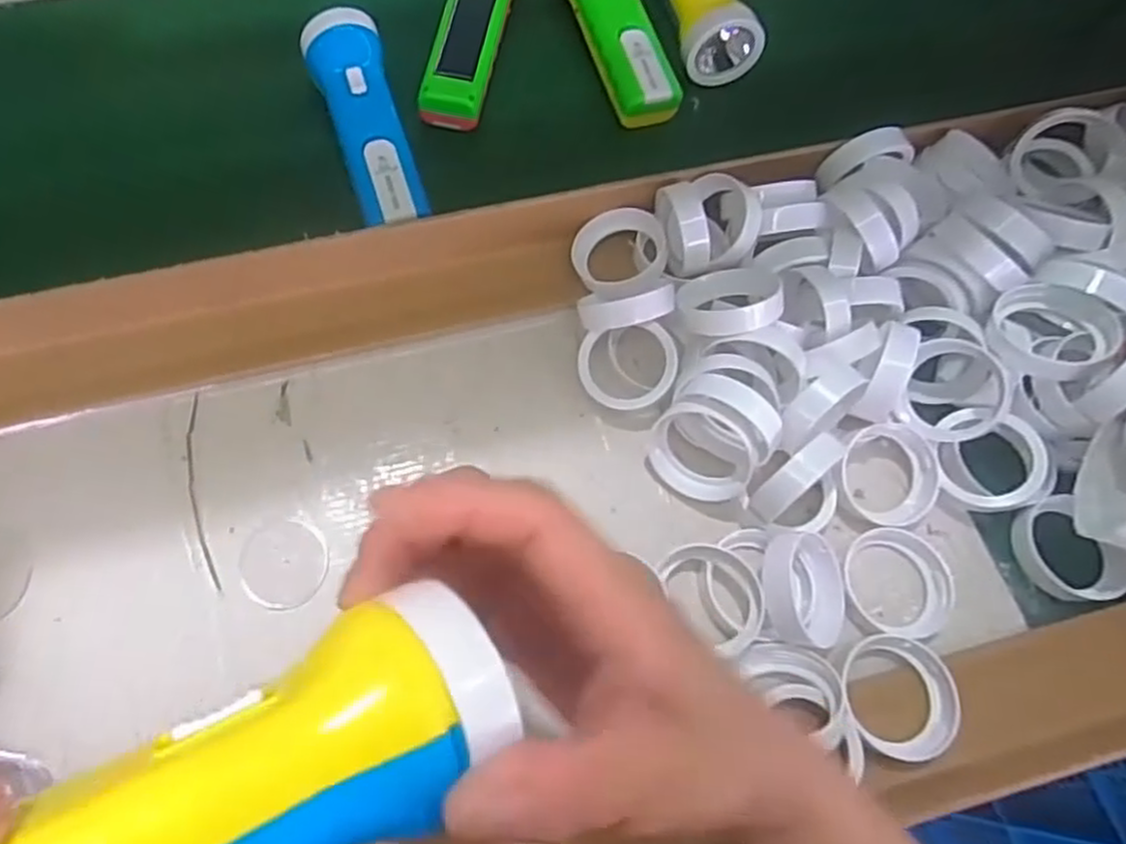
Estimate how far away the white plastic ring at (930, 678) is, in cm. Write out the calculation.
Edge pixels: (902, 637), (902, 764)
Real size ~ 6.0 cm
Size in the image = 764 - 637 = 127 px
Focal length ~ 740 px
Depth = focal length * real size / size in the image = 740 * 6.0 / 127 = 35.0 cm
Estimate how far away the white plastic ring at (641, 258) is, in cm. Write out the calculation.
Edge pixels: (570, 253), (668, 253)
Real size ~ 5.9 cm
Size in the image = 668 - 570 = 98 px
Depth = focal length * real size / size in the image = 740 * 5.9 / 98 = 44.6 cm
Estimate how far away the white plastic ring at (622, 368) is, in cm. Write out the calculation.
Edge pixels: (576, 367), (678, 367)
Real size ~ 5.6 cm
Size in the image = 678 - 576 = 102 px
Depth = focal length * real size / size in the image = 740 * 5.6 / 102 = 40.6 cm
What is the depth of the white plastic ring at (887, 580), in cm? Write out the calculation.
Edge pixels: (843, 582), (954, 582)
Real size ~ 5.7 cm
Size in the image = 954 - 843 = 111 px
Depth = focal length * real size / size in the image = 740 * 5.7 / 111 = 38.0 cm
